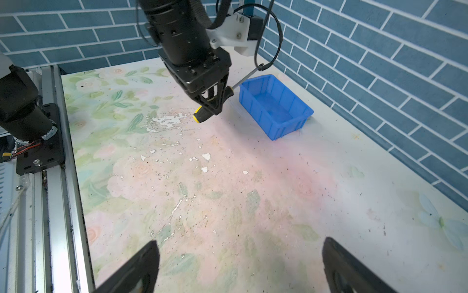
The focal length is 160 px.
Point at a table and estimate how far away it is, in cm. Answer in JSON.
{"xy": [228, 182], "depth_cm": 36.6}
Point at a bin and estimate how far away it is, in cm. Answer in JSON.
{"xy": [291, 127], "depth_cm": 44.6}
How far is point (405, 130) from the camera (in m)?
0.45
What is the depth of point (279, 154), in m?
0.43
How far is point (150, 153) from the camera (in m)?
0.39
